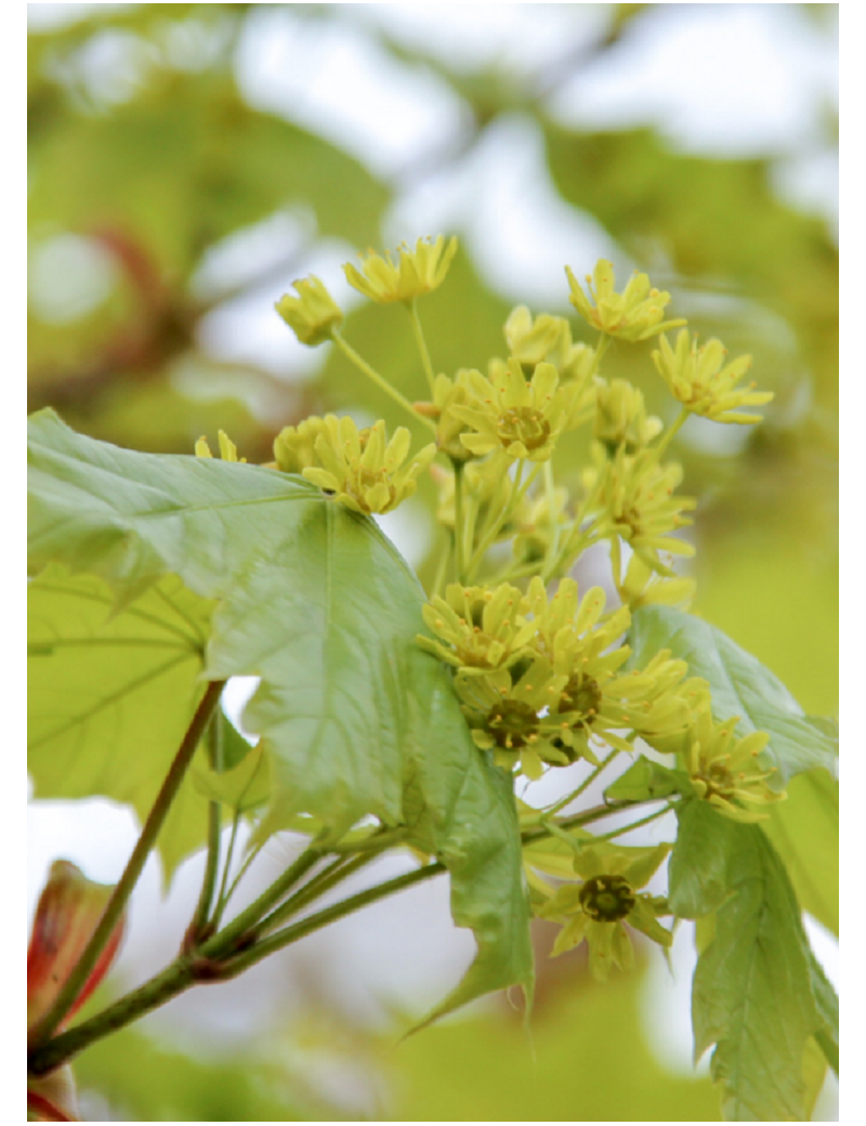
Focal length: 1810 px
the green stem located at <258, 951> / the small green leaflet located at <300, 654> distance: 1 in
